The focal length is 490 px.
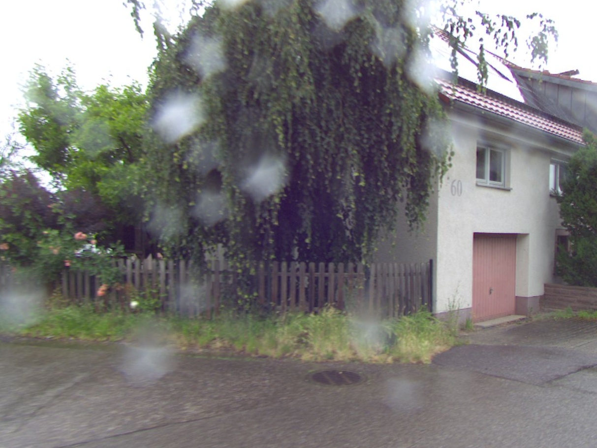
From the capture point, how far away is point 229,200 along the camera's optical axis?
25.1ft

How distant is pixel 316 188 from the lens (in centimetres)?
846

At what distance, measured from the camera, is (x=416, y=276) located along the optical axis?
29.2 feet

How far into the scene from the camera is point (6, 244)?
922 centimetres

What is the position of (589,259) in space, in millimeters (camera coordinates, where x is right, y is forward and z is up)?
(6786, 11212, -798)

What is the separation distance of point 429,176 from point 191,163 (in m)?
3.63

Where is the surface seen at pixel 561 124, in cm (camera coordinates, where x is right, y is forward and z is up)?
(678, 1257, 245)

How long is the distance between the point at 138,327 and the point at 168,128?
313 centimetres

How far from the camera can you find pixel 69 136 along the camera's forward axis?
10577 millimetres

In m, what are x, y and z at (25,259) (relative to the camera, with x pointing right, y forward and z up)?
(-5.22, 9.46, -0.66)

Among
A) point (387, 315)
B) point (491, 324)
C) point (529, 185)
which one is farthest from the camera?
point (529, 185)

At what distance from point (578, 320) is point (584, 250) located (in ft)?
5.83

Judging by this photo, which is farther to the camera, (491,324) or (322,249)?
(491,324)

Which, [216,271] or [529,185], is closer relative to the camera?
[216,271]

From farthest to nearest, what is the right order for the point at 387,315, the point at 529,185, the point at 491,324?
the point at 529,185 → the point at 491,324 → the point at 387,315

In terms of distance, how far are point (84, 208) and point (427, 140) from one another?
265 inches

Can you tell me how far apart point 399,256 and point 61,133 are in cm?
808

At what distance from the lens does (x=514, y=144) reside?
35.7ft

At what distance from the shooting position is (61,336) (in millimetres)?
8007

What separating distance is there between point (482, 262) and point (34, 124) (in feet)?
34.5

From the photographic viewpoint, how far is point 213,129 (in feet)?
21.6

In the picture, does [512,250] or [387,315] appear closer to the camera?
[387,315]

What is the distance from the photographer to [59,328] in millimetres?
8163
